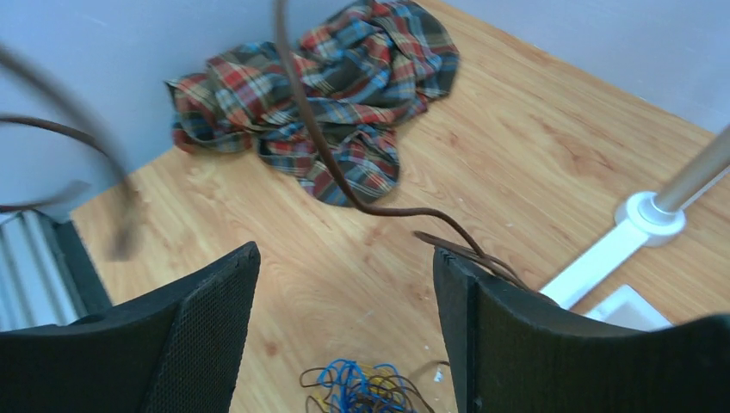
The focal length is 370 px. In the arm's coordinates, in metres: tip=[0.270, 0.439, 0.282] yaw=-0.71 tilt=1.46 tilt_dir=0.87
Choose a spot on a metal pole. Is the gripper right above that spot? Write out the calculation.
Metal pole: at (708, 167)
Spot straight below the gripper: (379, 371)
Offset right in the picture: about 0.299 m
Offset up in the picture: about 0.141 m
Picture right, in the arm's axes = (cos(yaw), sin(yaw)) = (cos(-0.71), sin(-0.71)) = (0.758, -0.652)
Picture up, in the arm's axes = (-sin(yaw), cos(yaw)) = (0.652, 0.758)
Move = offset right * picture right + offset up * picture up = 0.299 * (0.758, -0.652) + 0.141 * (0.652, 0.758) = (0.319, -0.088) m
Target = tip + move = (0.270, 0.439) + (0.319, -0.088) = (0.589, 0.351) m
Distance to move = sqrt(0.319^2 + (-0.088)^2) = 0.331 m
Lined up (within 0.02 m)? 0.331 >= 0.02, so no
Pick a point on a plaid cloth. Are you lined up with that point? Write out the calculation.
Plaid cloth: at (376, 60)
Spot straight below the gripper: (379, 371)
Offset right in the picture: about 0.010 m
Offset up in the picture: about 0.379 m
Picture right, in the arm's axes = (cos(yaw), sin(yaw)) = (cos(-0.71), sin(-0.71)) = (0.758, -0.652)
Picture up, in the arm's axes = (-sin(yaw), cos(yaw)) = (0.652, 0.758)
Move = offset right * picture right + offset up * picture up = 0.010 * (0.758, -0.652) + 0.379 * (0.652, 0.758) = (0.255, 0.281) m
Target = tip + move = (0.270, 0.439) + (0.255, 0.281) = (0.525, 0.720) m
Distance to move = sqrt(0.255^2 + 0.281^2) = 0.379 m
Lined up (within 0.02 m)? 0.379 >= 0.02, so no
